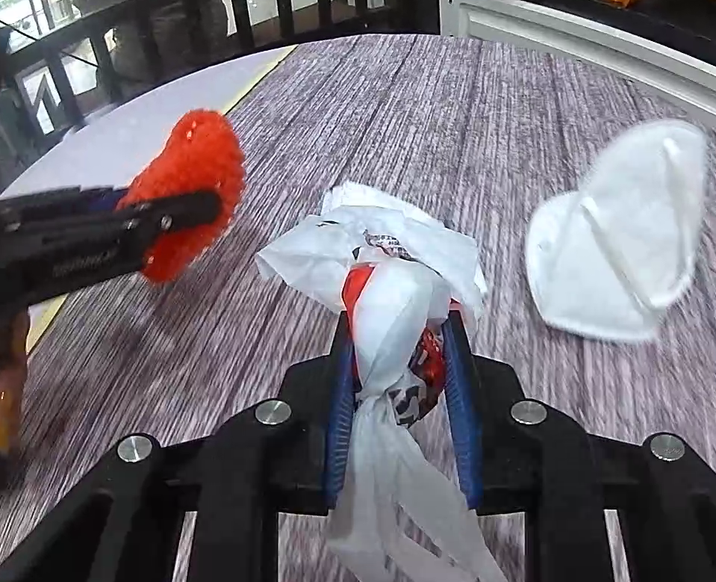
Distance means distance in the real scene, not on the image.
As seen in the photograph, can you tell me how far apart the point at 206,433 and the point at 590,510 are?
19.3 centimetres

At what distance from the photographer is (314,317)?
9.98 inches

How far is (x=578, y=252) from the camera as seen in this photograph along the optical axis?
197mm

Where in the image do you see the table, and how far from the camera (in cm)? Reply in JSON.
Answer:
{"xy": [550, 119], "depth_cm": 35.8}

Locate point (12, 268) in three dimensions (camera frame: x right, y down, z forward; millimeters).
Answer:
(-119, -2, 125)

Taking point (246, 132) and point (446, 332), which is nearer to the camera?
point (446, 332)

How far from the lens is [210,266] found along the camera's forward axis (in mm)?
290

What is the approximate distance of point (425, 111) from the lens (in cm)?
38.8

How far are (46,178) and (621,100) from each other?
614mm

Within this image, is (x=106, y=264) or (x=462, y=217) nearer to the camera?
(x=106, y=264)

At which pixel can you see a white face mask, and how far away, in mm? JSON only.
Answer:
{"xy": [617, 246], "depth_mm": 193}

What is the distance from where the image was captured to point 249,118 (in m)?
0.424

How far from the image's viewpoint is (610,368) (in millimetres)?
202

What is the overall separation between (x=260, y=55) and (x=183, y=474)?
594 mm

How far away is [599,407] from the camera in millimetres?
191

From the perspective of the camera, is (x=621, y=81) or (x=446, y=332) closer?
(x=446, y=332)

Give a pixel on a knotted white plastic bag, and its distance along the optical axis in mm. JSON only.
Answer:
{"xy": [393, 321], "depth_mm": 107}

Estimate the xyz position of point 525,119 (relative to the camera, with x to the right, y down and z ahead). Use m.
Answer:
(0.145, -0.146, 0.359)

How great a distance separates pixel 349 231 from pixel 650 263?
0.503ft

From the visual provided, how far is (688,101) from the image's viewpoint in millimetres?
456
